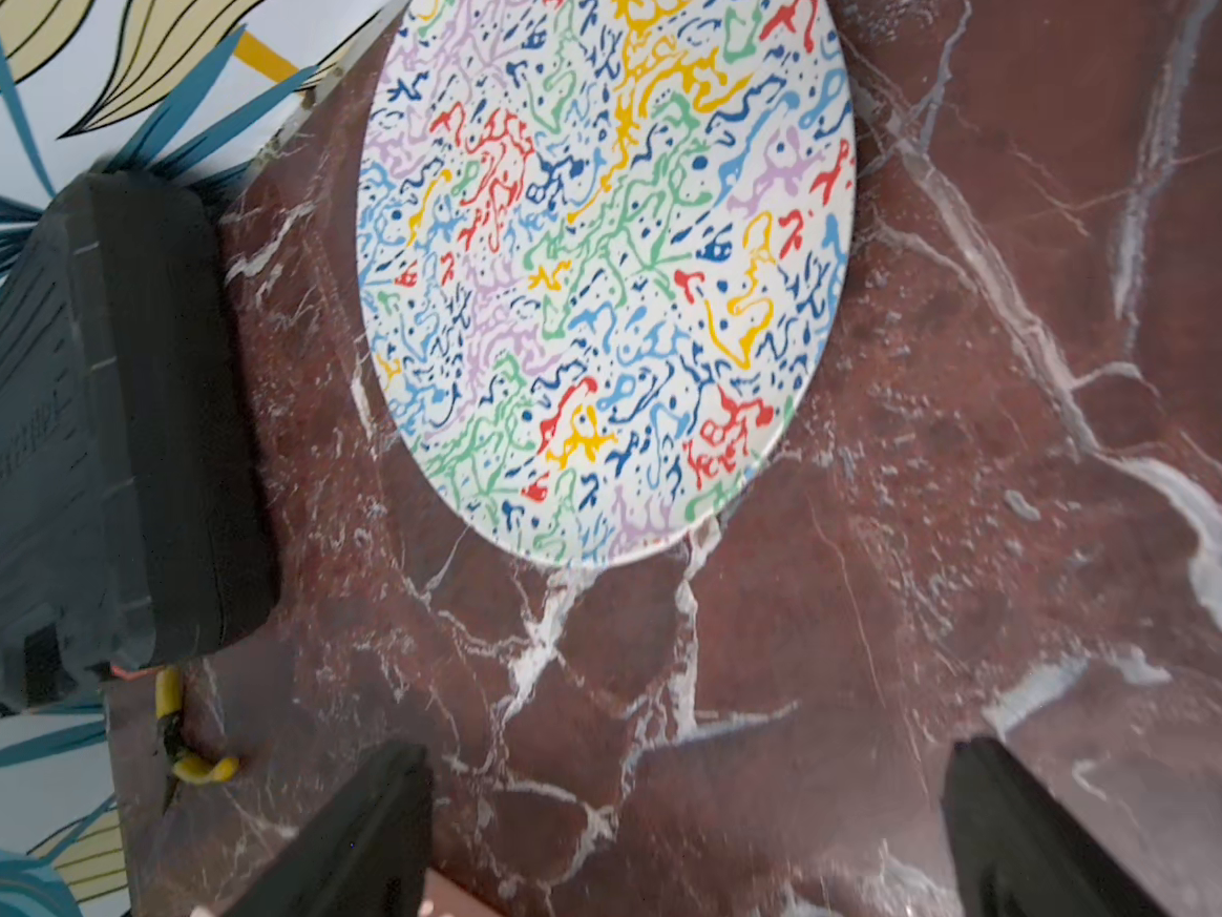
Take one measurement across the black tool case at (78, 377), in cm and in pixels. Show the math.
True size ≈ 25.8 cm
Edges: (48, 209), (130, 669)
Size in pixels = √((130 − 48)² + (669 − 209)²) = 467 px
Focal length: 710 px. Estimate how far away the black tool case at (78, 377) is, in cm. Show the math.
Depth = focal length × true size / size in pixels = 710 × 25.8 / 467 = 39.2 cm
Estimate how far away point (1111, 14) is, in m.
0.188
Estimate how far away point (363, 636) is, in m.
0.388
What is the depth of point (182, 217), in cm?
45.2
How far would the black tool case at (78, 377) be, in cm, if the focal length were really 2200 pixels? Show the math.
Depth = focal length × true size / size in pixels = 2200 × 25.8 / 467 = 121.5 cm
